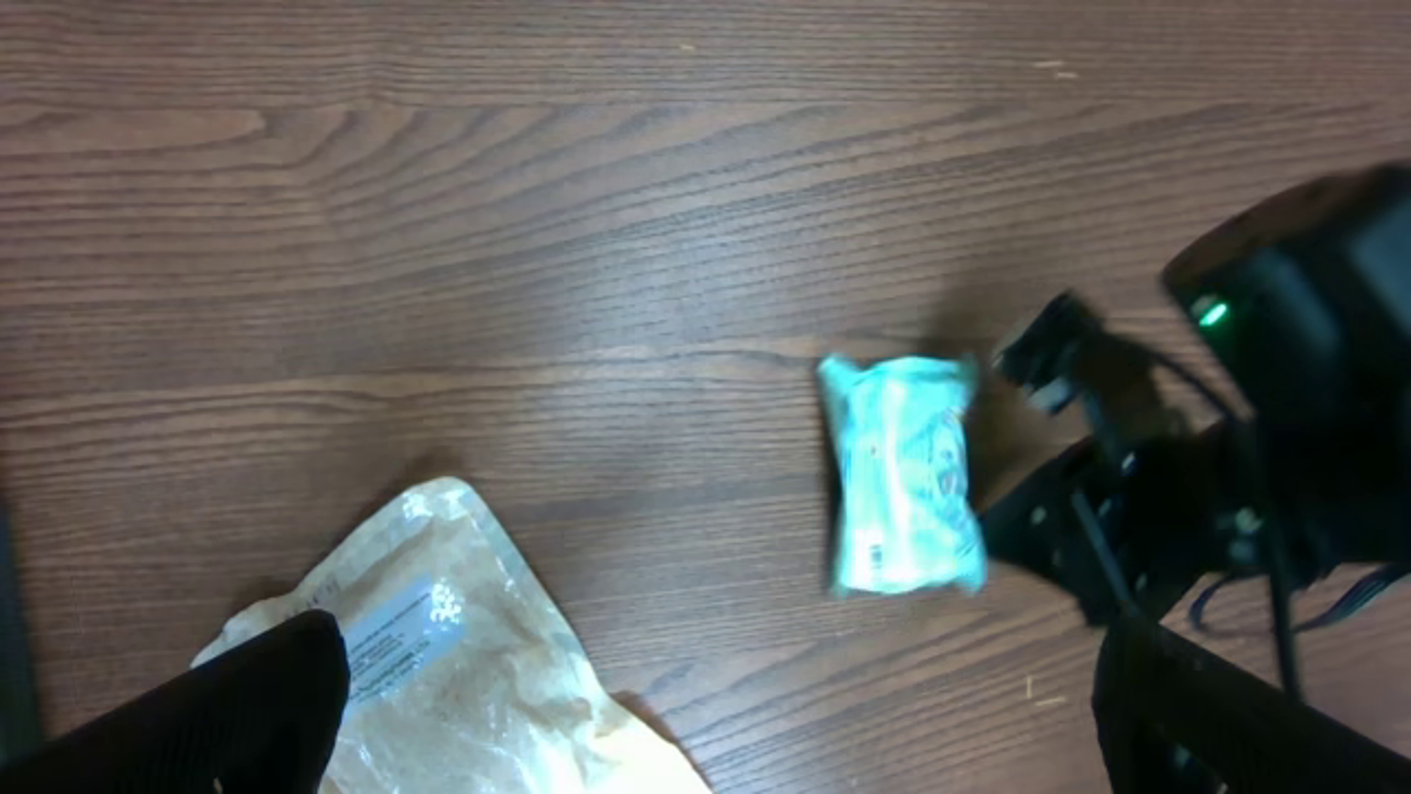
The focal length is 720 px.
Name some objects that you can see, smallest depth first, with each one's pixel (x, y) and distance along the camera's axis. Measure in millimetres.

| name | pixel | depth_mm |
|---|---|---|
| clear plastic bag | [468, 678] | 321 |
| light blue packet | [907, 521] | 360 |

